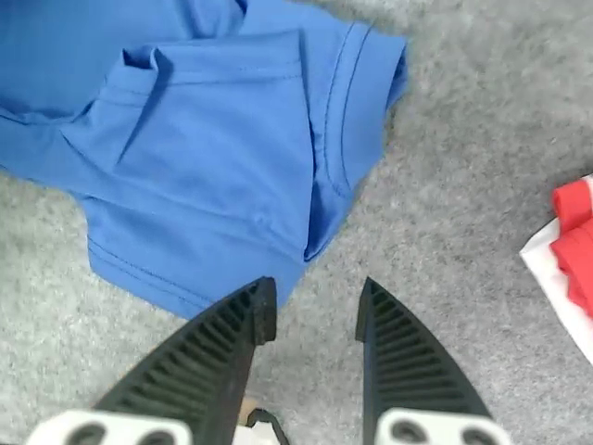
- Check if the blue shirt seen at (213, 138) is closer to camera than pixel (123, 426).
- no
